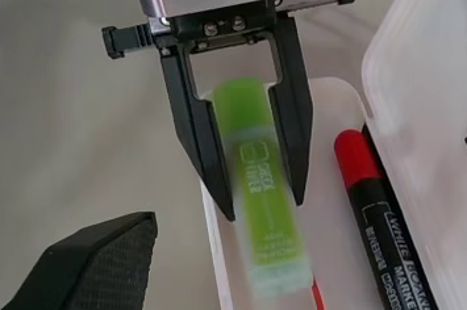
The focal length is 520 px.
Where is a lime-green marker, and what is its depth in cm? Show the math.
Location: (276, 260)
Edge pixels: (233, 193), (286, 180)
Span in pixels = √((286 - 233)² + (193 - 180)²) = 55 px
Actual span ≈ 2.2 cm
Depth = focal length × actual span / span in pixels = 520 × 2.2 / 55 = 20.8 cm
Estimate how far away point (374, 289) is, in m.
0.213
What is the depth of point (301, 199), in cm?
21.1
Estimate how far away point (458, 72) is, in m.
0.199
